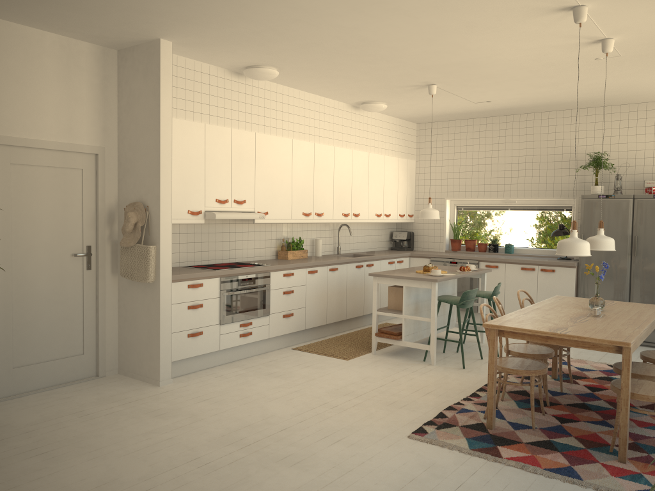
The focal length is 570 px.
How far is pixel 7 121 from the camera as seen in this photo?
4312mm

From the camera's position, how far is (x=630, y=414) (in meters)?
4.26

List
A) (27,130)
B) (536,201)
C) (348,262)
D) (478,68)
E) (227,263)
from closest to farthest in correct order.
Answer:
(27,130) → (478,68) → (227,263) → (348,262) → (536,201)

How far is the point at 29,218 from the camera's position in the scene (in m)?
4.51

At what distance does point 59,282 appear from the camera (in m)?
4.72

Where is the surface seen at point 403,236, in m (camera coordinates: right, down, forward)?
(1.18, -0.07, 8.73)

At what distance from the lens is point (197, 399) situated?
14.7 feet

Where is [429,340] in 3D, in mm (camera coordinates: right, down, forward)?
(1028, 1000, 5718)

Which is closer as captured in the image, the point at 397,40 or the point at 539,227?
the point at 397,40

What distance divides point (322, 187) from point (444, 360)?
8.30ft

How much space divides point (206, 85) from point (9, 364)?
2.96 meters

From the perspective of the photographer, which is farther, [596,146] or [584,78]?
[596,146]

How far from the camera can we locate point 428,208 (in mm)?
6220

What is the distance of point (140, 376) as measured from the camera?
4949 millimetres

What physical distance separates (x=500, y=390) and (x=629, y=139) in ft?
13.5

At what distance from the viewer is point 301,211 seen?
6632 millimetres

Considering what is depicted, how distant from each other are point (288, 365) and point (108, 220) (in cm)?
215

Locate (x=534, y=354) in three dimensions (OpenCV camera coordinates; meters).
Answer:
(1.60, 0.88, 4.39)

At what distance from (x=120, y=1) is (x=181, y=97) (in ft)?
4.56

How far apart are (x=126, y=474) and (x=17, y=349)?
1.90 m

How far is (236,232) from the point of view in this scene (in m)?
6.27

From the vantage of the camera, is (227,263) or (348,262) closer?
(227,263)

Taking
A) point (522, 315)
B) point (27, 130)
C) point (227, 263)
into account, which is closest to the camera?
point (522, 315)
